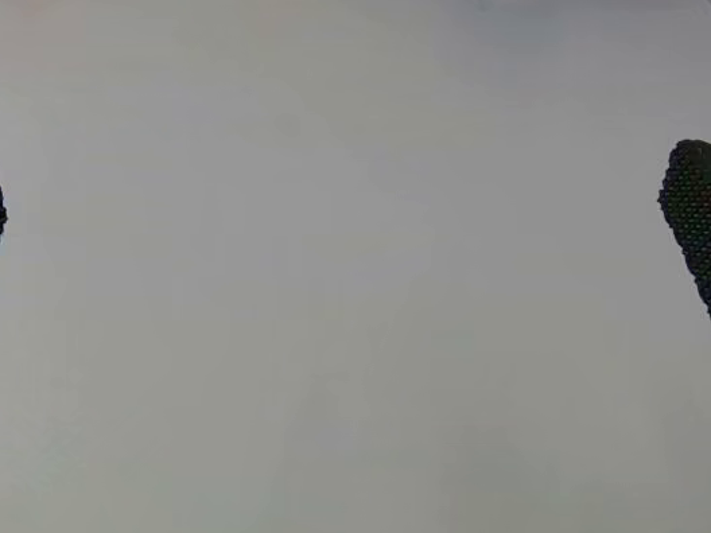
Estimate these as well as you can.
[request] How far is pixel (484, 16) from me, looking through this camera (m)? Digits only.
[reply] 0.482
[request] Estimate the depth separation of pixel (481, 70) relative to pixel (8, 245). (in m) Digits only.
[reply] 0.117
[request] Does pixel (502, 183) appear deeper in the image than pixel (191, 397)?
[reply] yes
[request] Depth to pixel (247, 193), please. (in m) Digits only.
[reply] 0.352
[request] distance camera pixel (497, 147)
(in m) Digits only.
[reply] 0.388
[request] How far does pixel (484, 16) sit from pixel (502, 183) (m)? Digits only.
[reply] 0.154
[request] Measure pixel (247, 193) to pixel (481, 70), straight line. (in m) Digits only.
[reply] 0.150
